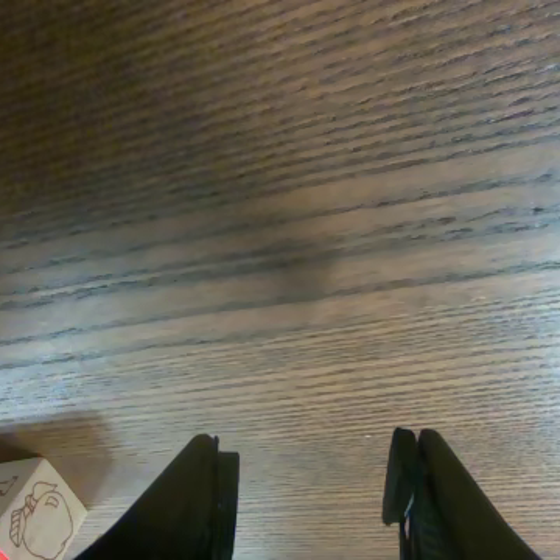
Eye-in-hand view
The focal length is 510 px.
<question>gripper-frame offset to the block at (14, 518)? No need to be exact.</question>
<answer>84 millimeters left, 64 millimeters down, 40 millimeters forward</answer>
